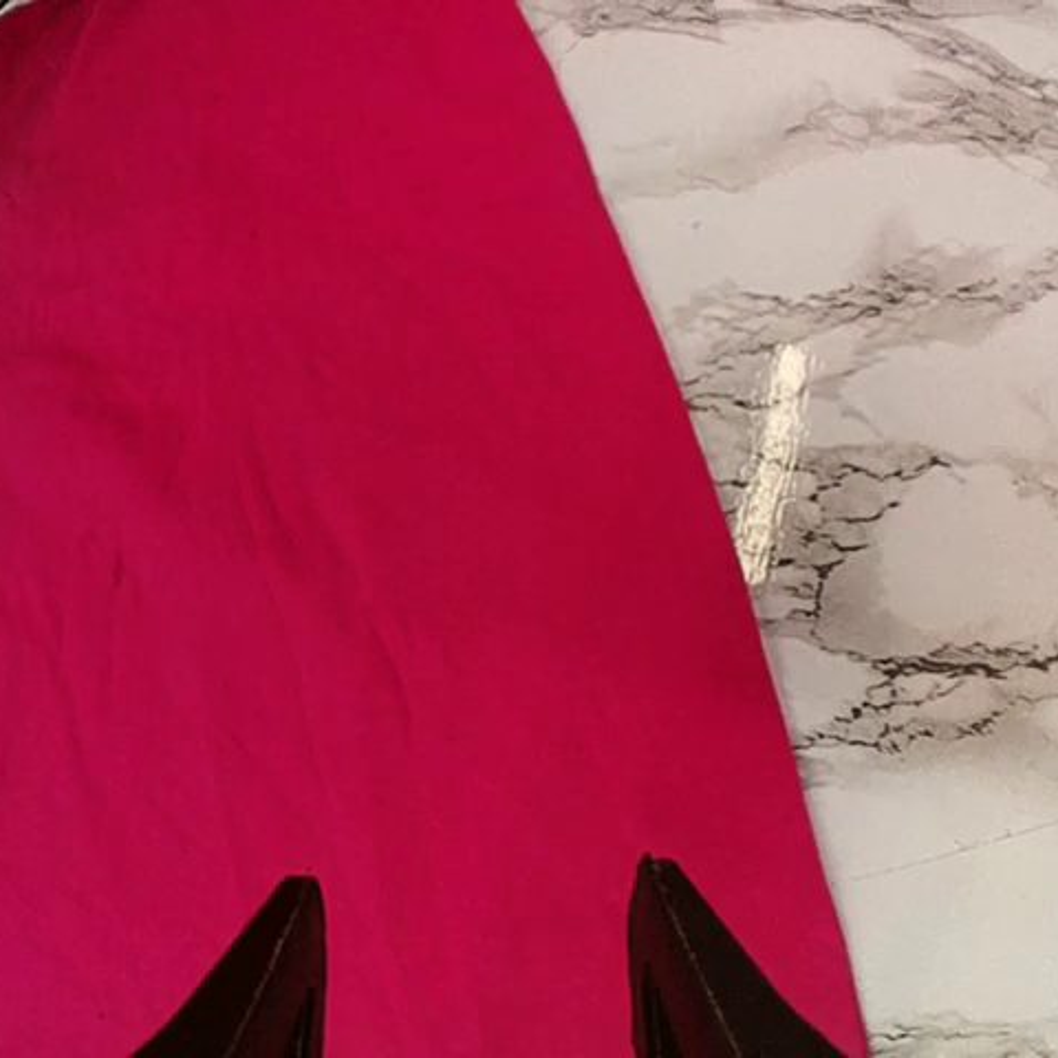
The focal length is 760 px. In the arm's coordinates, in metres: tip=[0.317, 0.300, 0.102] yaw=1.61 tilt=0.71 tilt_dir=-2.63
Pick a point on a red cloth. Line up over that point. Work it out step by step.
Red cloth: pixel (285, 541)
Where the gripper would land: (598, 791)
Gap right in the image ≈ -0.087 m
Gap up in the image ≈ 0.066 m
Image right, in the arm's axes = (cos(yaw), sin(yaw)) = (cos(1.61), sin(1.61)) = (-0.039, 0.999)
Image up, in the arm's axes = (-sin(yaw), cos(yaw)) = (-0.999, -0.039)
Move = gap right * image right + gap up * image up = -0.087 * (-0.039, 0.999) + 0.066 * (-0.999, -0.039) = (-0.063, -0.089) m
Target = tip + move = (0.317, 0.300) + (-0.063, -0.089) = (0.254, 0.211) m
Length of the move = sqrt((-0.063)^2 + (-0.089)^2) = 0.109 m
Lined up before moving (within 0.02 m)? 0.109 >= 0.02, so no
